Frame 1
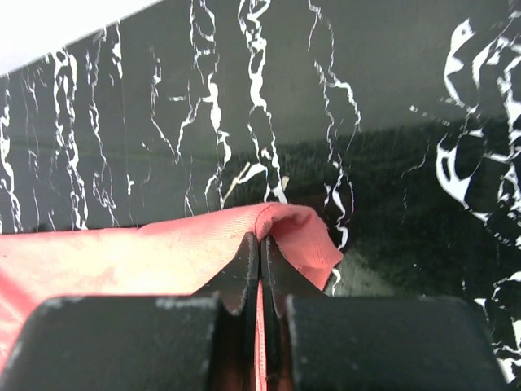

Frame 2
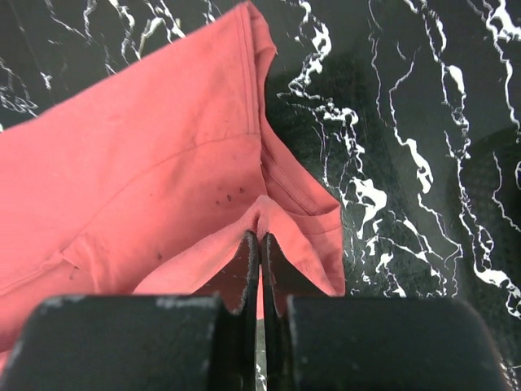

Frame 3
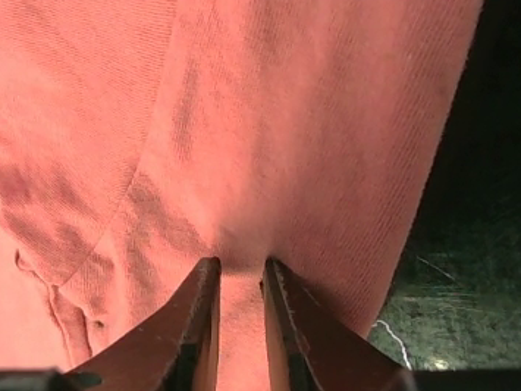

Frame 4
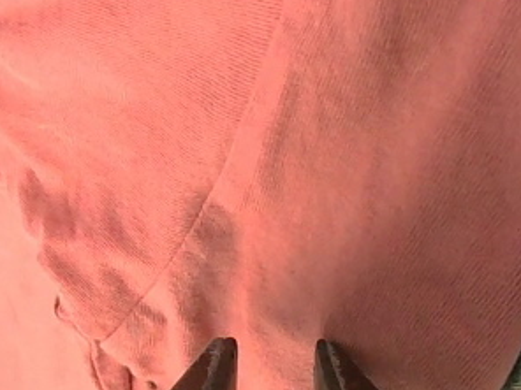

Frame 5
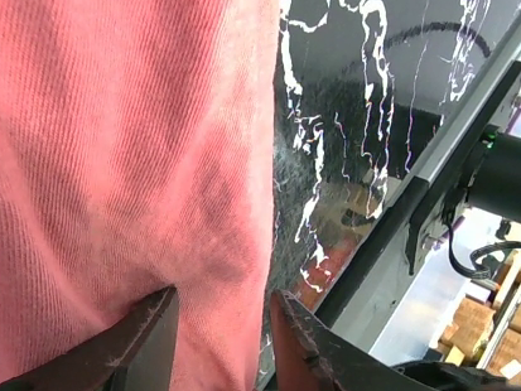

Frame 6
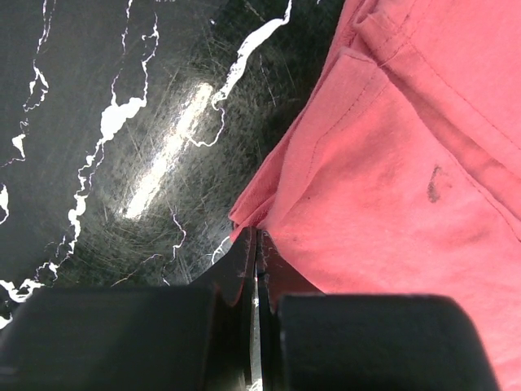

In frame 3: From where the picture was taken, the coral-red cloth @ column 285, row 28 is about 11.0cm away.
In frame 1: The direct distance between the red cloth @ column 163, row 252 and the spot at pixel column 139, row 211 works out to 4.3cm.
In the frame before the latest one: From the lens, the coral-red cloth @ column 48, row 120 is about 8.8cm away.
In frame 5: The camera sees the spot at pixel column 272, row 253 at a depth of 20.1cm.
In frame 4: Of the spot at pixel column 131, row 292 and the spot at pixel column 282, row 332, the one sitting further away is the spot at pixel column 131, row 292.
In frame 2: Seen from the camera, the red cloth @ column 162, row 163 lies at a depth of 29.7cm.
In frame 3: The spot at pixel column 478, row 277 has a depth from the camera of 12.4cm.
